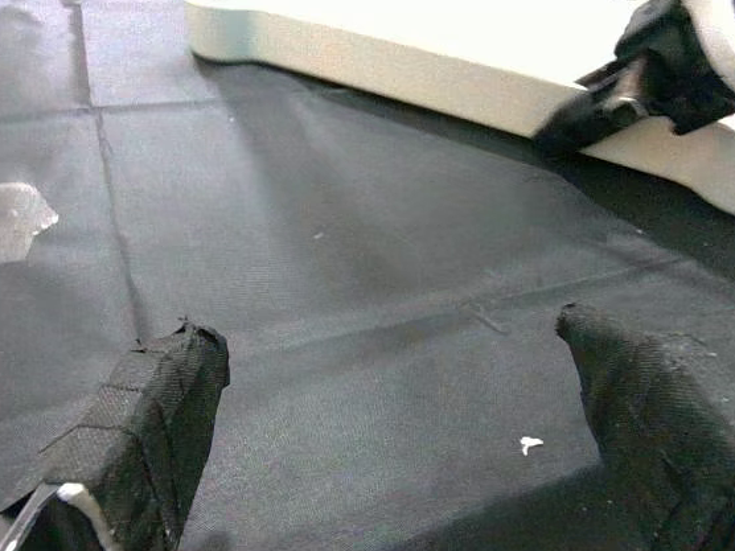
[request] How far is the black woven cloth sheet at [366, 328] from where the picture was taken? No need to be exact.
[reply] approximately 18 centimetres
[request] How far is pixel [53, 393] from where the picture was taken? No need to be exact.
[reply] approximately 15 centimetres
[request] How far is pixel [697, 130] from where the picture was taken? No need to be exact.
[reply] approximately 25 centimetres
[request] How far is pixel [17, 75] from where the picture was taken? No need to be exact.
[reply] approximately 29 centimetres
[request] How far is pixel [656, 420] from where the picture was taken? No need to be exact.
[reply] approximately 8 centimetres
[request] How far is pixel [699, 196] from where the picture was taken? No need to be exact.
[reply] approximately 27 centimetres
